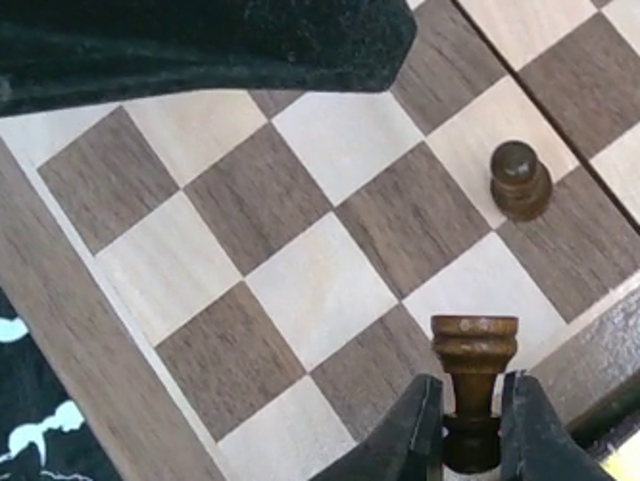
* **the surface at (x=381, y=443) distance to camera:** 109 mm
* **the surface at (x=577, y=389) z-depth:** 195 mm
* **the surface at (x=573, y=304)/the surface at (x=83, y=154) farther from lens:** the surface at (x=83, y=154)
